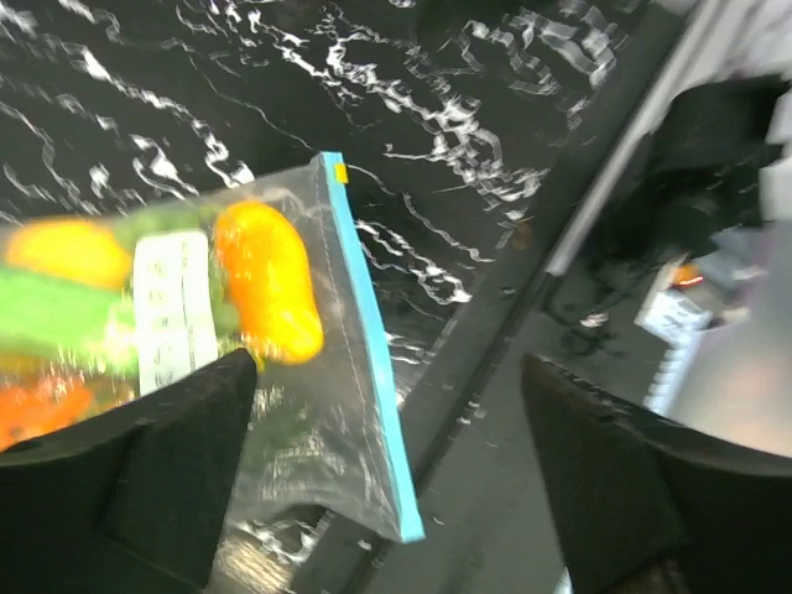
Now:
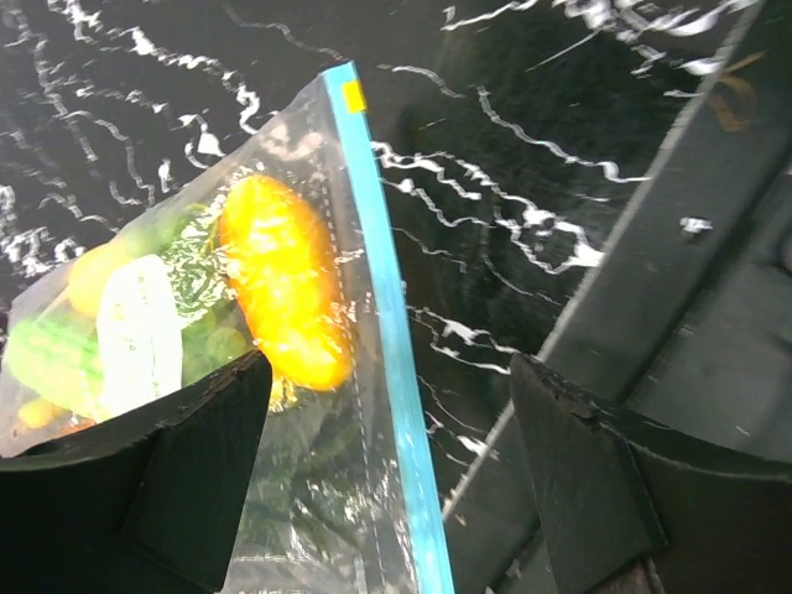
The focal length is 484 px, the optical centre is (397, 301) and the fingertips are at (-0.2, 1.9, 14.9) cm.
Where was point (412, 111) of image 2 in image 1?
[359, 194]
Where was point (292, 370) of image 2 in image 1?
[286, 341]
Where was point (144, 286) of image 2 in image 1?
[186, 252]
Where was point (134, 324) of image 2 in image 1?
[171, 281]
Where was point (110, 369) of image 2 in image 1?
[142, 316]
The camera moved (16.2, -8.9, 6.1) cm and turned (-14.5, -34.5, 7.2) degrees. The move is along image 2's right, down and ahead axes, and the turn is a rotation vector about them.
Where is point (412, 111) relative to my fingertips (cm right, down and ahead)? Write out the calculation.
In image 1: (359, 194)
Lens distortion: small
Without the rotation = (359, 194) rotated by (14.5, 34.5, -7.2) degrees = (663, 9)
Shift in x = 663 − 412 = 251 px
Pixels from centre = 663 − 397 = 266 px
Depth = (focal length × move right − pixels from centre × move ahead) ÷ shift = (484 × 16.2 − 266 × 6.1) ÷ 251 = (7840.8 − 1622.6) ÷ 251 = 6218.2 ÷ 251 = 24.8 cm
Right of the camera = (x − centre x) × depth ÷ focal length = (412 − 397) × 24.8 ÷ 484 = 0.8 cm
Down from the camera = (y − centre y) × depth ÷ focal length = (111 − 301) × 24.8 ÷ 484 = -9.7 cm
Offset = (right, down, depth) − fingertips = (0.8, -9.7, 24.8) − (-0.2, 1.9, 14.9) = (1.0, -11.6, 9.9) cm
Between the fingers? no
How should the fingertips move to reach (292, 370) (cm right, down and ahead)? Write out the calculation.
In image 1: (286, 341)
Lens distortion: small
Without the rotation = (286, 341) rotated by (14.5, 34.5, -7.2) degrees = (588, 208)
Shift in x = 588 − 292 = 296 px
Pixels from centre = 588 − 397 = 191 px
Depth = (focal length × move right − pixels from centre × move ahead) ÷ shift = (484 × 16.2 − 191 × 6.1) ÷ 296 = (7840.8 − 1165.1) ÷ 296 = 6675.7 ÷ 296 = 22.6 cm
Right of the camera = (x − centre x) × depth ÷ focal length = (292 − 397) × 22.6 ÷ 484 = -4.9 cm
Down from the camera = (y − centre y) × depth ÷ focal length = (370 − 301) × 22.6 ÷ 484 = 3.2 cm
Offset = (right, down, depth) − fingertips = (-4.9, 3.2, 22.6) − (-0.2, 1.9, 14.9) = (-4.7, 1.3, 7.7) cm
Between the fingers? no
